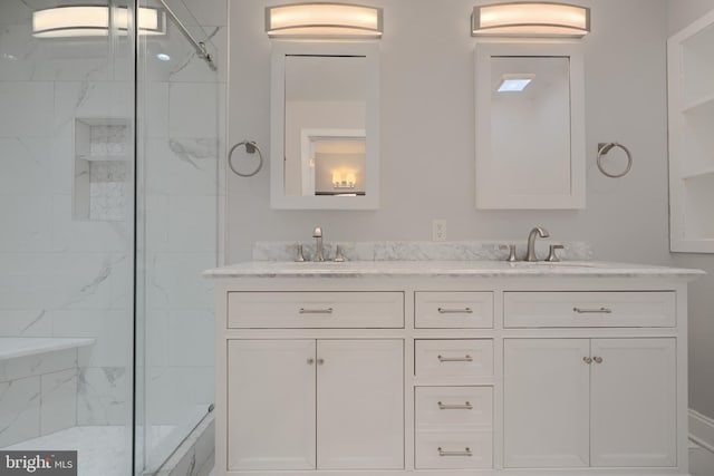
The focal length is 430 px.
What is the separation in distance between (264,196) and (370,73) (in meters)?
0.81

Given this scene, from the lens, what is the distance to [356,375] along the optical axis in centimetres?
158

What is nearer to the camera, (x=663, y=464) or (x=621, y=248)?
(x=663, y=464)

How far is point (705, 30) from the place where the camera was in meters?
1.99

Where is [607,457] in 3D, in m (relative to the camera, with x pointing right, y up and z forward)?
(0.93, -0.81, 1.59)

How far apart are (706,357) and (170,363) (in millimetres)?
2399

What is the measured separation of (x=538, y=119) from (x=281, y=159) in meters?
1.29

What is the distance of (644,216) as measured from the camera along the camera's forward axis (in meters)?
2.19

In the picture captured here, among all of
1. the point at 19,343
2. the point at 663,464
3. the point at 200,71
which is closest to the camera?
the point at 19,343

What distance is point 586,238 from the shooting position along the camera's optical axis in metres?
2.19

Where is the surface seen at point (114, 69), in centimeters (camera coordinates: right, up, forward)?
(-80, 55, 141)

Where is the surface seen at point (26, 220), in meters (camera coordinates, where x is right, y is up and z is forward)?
(-0.96, 0.05, 1.25)

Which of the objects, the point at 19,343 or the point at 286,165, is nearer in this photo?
the point at 19,343

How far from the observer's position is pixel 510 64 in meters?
2.15

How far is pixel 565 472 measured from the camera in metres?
1.58

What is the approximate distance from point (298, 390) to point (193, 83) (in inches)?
56.8

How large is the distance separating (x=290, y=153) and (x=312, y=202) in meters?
0.27

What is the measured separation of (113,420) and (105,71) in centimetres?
116

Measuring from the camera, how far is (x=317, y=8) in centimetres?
209

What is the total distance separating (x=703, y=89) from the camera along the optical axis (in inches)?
80.6

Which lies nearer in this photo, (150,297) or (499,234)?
(150,297)

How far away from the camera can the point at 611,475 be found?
1584 millimetres

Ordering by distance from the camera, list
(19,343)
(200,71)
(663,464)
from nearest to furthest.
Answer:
(19,343) → (663,464) → (200,71)
